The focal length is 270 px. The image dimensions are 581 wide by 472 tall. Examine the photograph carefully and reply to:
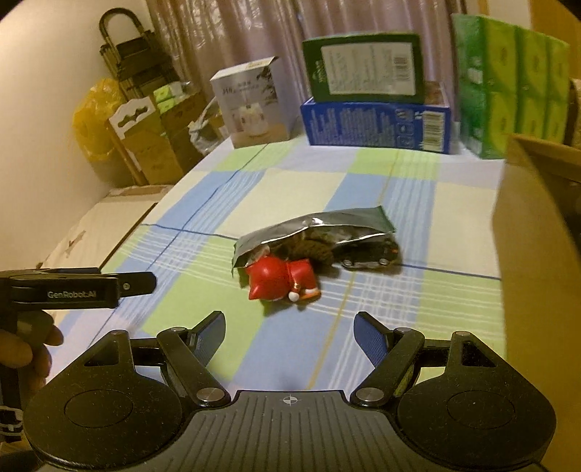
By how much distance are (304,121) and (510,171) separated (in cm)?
38.7

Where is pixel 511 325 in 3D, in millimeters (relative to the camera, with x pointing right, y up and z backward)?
(202, -67, -180)

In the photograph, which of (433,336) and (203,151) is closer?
(433,336)

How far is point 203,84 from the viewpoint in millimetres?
1534

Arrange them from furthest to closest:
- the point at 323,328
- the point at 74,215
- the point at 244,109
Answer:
the point at 74,215 > the point at 244,109 > the point at 323,328

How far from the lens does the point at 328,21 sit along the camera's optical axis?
1.015 m

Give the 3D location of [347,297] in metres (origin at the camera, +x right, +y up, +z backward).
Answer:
(0.059, -0.047, -0.271)

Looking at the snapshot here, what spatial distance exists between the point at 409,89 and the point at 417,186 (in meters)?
0.171

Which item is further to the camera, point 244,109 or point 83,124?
point 83,124

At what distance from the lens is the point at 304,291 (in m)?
0.274

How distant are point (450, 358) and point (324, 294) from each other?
21.5 centimetres

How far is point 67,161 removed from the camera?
113.7cm

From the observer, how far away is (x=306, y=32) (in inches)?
42.65

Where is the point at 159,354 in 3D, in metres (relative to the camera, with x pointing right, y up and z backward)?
(-0.044, -0.035, -0.081)

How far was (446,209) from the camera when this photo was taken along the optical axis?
0.322m

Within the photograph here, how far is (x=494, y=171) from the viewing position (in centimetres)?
35.3

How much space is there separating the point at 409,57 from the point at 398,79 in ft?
0.153

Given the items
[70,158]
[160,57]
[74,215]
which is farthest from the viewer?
[160,57]

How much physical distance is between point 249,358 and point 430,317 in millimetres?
178

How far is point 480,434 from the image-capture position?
0.036 m

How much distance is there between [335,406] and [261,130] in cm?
59.0

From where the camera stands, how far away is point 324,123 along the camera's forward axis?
1.560ft

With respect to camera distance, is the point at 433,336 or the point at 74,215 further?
the point at 74,215
